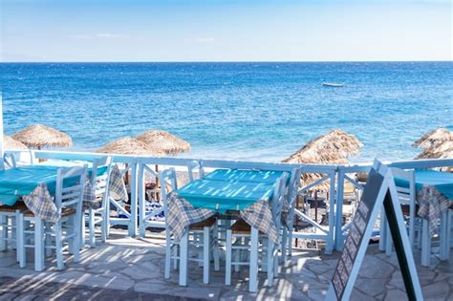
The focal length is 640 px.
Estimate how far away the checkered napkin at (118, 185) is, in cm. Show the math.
Endpoints: (115, 164), (124, 201)
True size ≈ 39.9 cm
Size in the image = √((124 − 115)² + (201 − 164)²) = 38 px
Distance = focal length × true size ÷ size in the image = 640 × 39.9 ÷ 38 = 672.0 cm
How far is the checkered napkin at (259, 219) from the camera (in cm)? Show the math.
Endpoints: (263, 200), (275, 243)
True size ≈ 35.2 cm
Size in the image = √((275 − 263)² + (243 − 200)²) = 45 px
Distance = focal length × true size ÷ size in the image = 640 × 35.2 ÷ 45 = 500.6 cm
